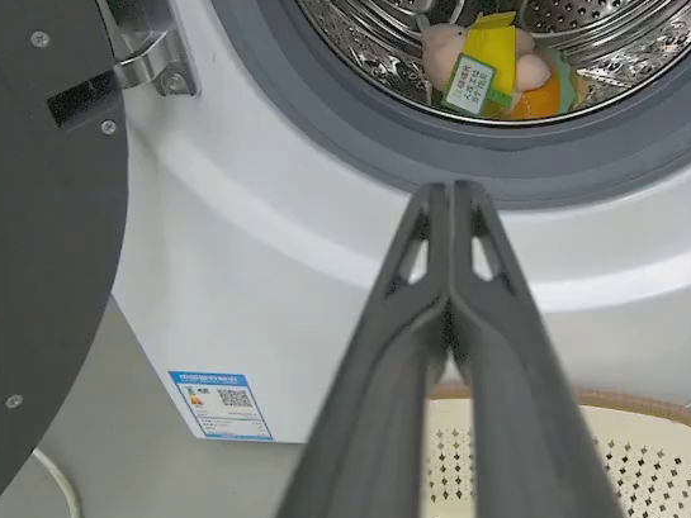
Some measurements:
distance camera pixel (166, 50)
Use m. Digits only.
0.368
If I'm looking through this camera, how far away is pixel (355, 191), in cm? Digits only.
42.7
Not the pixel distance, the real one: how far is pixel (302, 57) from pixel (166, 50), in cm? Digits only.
7.8
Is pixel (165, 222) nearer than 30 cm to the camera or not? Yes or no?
no
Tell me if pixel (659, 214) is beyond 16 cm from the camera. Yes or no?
yes
